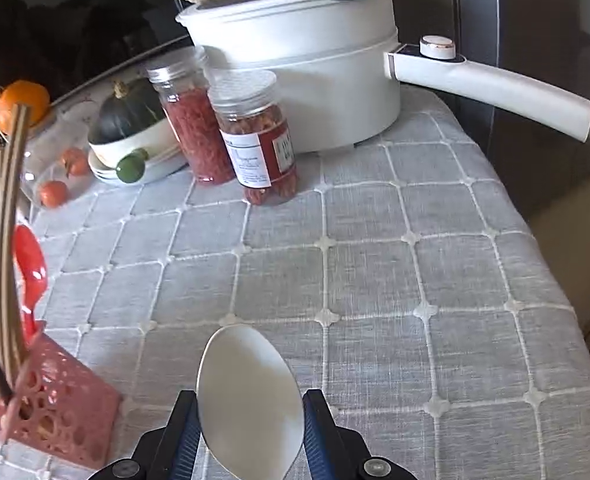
Who's closer to the camera, the white plastic spoon at (250, 412) or the pink perforated utensil basket at (39, 412)? Answer: the white plastic spoon
For this image, determine the depth of the spot at pixel (43, 467). I need it in centimetres. Answer: approximately 19.0 centimetres
How far apart, point to point, are the grey checked tablecloth at (397, 306) and the pink perforated utensil basket at (39, 412)? I need it in centimetres. Answer: approximately 24.5 centimetres
For this image, determine the depth of the squash at (128, 130). I need it in centimetres. Answer: approximately 38.0 centimetres
Compare the depth of the grey checked tablecloth at (397, 306) and the white electric pot at (309, 67); which is closer to the camera? Answer: the grey checked tablecloth
Give me the range from the camera to the red spoon at (28, 265). I need it in centimetres. Answer: approximately 14.7 centimetres
Give an estimate of the distance between the red spoon at (28, 265) and the squash at (128, 130). I need it in centimetres. Answer: approximately 27.8 centimetres
What's the depth of the spot at pixel (93, 61) in this frame? I need it in centimetres. Answer: approximately 44.4 centimetres
